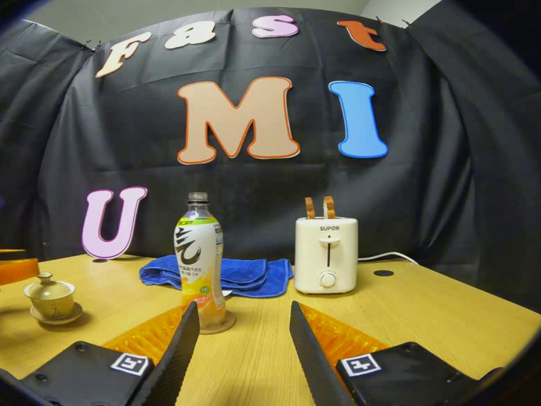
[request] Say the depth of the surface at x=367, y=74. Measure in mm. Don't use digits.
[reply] six hundred twenty millimetres
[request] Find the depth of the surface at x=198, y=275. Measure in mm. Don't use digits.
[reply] two hundred forty-seven millimetres
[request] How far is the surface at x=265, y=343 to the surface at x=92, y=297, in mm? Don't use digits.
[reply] three hundred sixty-six millimetres
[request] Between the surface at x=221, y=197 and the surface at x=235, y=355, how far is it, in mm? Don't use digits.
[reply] five hundred twelve millimetres
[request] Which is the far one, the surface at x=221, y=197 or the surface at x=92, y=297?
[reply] the surface at x=221, y=197
